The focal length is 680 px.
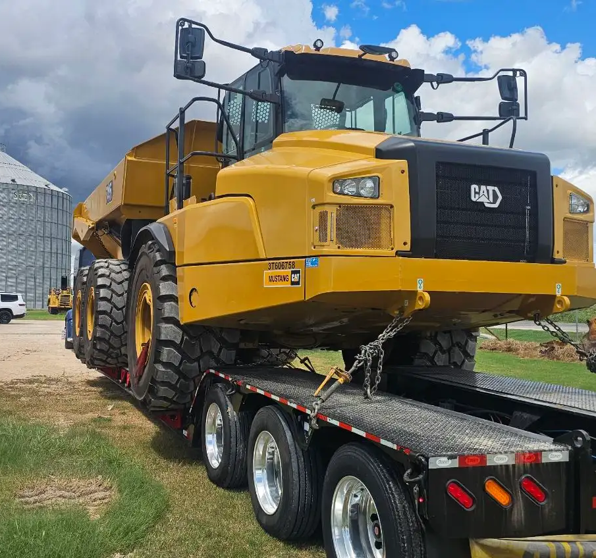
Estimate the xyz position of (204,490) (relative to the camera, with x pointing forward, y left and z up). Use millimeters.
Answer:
(5754, 788, -1784)

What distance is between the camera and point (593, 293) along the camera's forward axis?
5070mm

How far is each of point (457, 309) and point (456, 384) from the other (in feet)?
3.18

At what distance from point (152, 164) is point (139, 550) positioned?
5700 mm

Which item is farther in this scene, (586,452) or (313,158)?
(313,158)

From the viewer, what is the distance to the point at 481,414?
534 cm

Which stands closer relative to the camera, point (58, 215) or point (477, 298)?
point (477, 298)

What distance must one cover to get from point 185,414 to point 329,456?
263 cm

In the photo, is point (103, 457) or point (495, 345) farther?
point (495, 345)

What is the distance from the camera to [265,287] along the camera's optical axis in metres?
4.96

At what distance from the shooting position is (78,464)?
6043 mm

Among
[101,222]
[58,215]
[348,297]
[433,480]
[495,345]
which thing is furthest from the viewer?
[58,215]

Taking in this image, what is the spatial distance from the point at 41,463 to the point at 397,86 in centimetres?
476

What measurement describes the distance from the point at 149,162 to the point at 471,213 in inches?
213

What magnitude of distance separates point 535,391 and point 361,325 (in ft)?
4.69

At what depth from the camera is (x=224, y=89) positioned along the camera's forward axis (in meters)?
5.49

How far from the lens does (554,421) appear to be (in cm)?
477

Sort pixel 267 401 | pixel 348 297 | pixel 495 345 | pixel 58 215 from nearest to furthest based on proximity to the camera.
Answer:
1. pixel 348 297
2. pixel 267 401
3. pixel 495 345
4. pixel 58 215

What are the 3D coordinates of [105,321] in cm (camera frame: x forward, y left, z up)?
(855, 241, -53)

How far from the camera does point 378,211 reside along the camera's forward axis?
4461 millimetres

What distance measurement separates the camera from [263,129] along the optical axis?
6.04 metres

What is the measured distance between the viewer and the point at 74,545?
425 cm

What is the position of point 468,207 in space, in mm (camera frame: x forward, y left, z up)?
(4664, -1165, 488)
